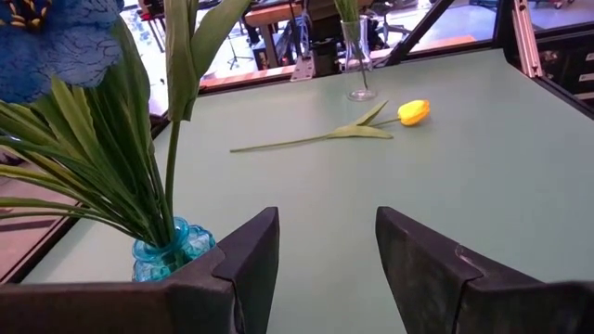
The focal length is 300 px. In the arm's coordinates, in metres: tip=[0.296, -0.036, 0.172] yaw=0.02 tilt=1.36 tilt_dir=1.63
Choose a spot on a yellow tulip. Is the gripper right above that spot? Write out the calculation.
Yellow tulip: at (414, 112)
Spot straight below the gripper: below the picture
Offset right in the picture ≈ 0.144 m
Offset up in the picture ≈ 0.346 m
Picture right, in the arm's axes = (cos(yaw), sin(yaw)) = (cos(0.02), sin(0.02)) = (1.000, 0.020)
Picture up, in the arm's axes = (-sin(yaw), cos(yaw)) = (-0.020, 1.000)
Move = offset right · picture right + offset up · picture up = 0.144 · (1.000, 0.020) + 0.346 · (-0.020, 1.000) = (0.137, 0.349) m
New position = tip + move = (0.296, -0.036) + (0.137, 0.349) = (0.433, 0.313) m
Distance to move = √(0.137² + 0.349²) = 0.375 m
Lined up (within 0.02 m)? 0.375 ≥ 0.02, so no
